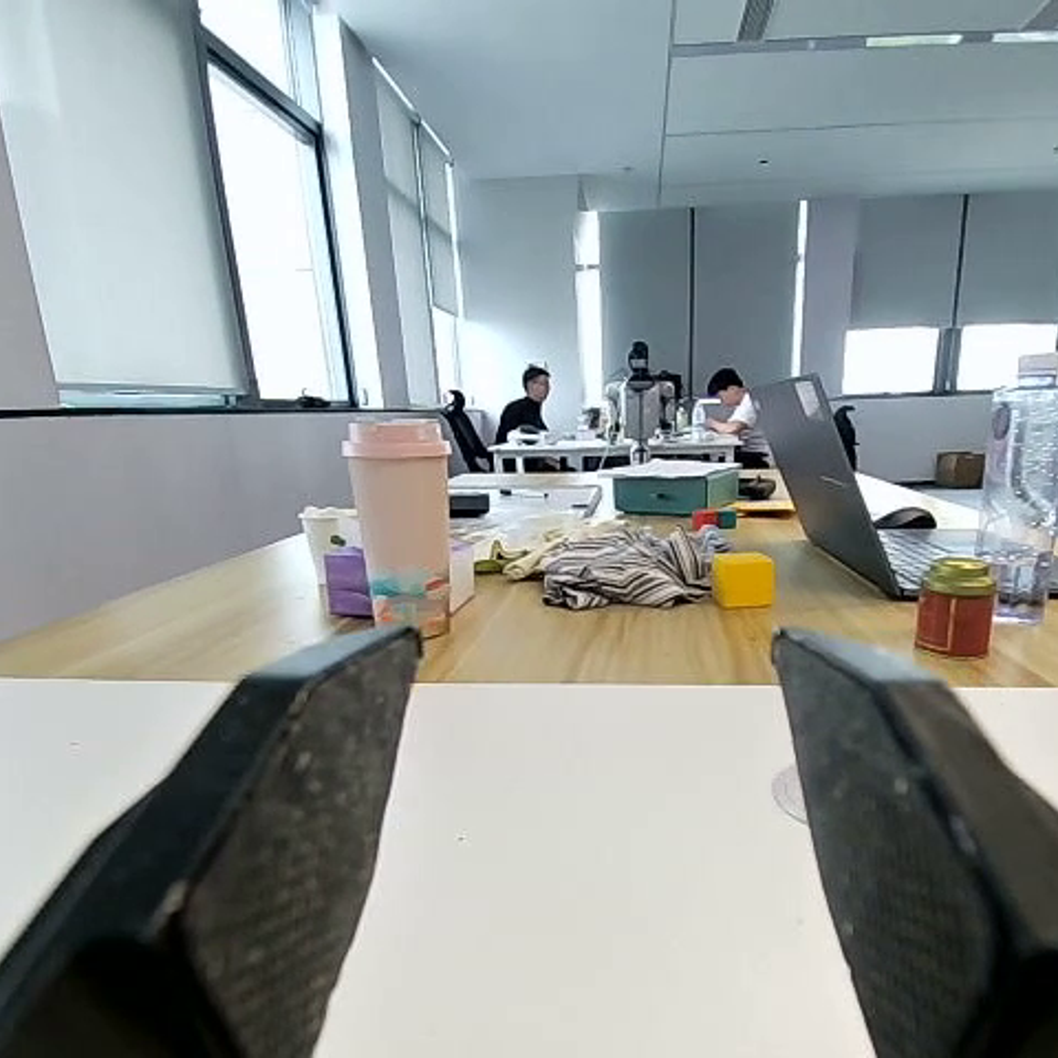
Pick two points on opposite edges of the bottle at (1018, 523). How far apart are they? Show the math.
Physical size ≈ 21.0 cm
Edge pixels: (1006, 621), (1039, 356)
Size in pixels = √((1039 - 1006)² + (621 - 356)²) = 267 px
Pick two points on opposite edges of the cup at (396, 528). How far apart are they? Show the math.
Physical size ≈ 6.9 cm
Edge pixels: (360, 529), (448, 527)
Size in pixels = √((448 - 360)² + (529 - 527)²) = 88 px
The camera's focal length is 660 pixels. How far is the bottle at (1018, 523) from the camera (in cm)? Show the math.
Distance = focal length × physical size / size in pixels = 660 × 21.0 / 267 = 51.9 cm
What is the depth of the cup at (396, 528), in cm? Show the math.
Distance = focal length × physical size / size in pixels = 660 × 6.9 / 88 = 51.8 cm
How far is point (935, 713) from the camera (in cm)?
6.7
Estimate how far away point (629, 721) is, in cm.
37.1
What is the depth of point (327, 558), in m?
0.611
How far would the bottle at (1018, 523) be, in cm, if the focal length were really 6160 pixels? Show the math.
Distance = focal length × physical size / size in pixels = 6160 × 21.0 / 267 = 484.5 cm
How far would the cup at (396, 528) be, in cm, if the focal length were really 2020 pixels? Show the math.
Distance = focal length × physical size / size in pixels = 2020 × 6.9 / 88 = 158.4 cm
